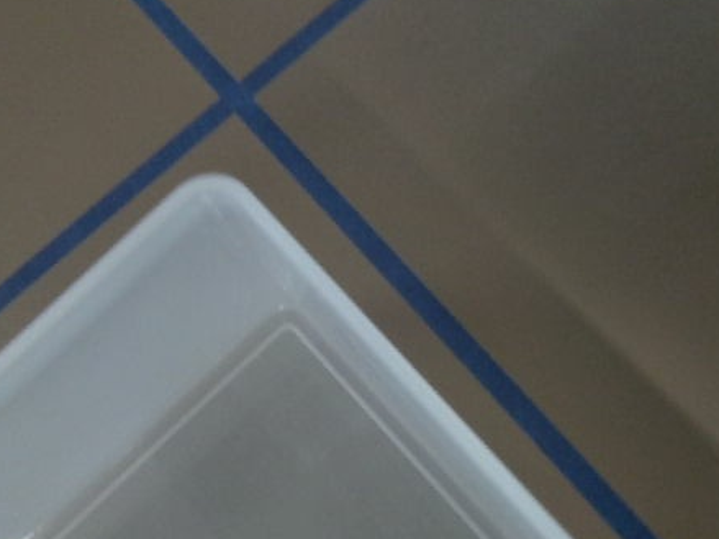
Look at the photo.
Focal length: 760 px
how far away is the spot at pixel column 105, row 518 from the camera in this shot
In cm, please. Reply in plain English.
I'd estimate 29.3 cm.

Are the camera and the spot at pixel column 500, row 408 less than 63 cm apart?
Yes

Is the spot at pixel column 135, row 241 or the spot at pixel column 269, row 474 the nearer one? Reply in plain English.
the spot at pixel column 135, row 241

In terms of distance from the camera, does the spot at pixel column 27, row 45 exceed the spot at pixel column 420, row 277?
Yes

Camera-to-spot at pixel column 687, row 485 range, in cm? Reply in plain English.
Roughly 27.2 cm.

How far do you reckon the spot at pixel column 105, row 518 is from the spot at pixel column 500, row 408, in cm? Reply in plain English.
15.9 cm

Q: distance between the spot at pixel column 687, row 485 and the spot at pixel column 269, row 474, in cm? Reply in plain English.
They're about 15.6 cm apart.

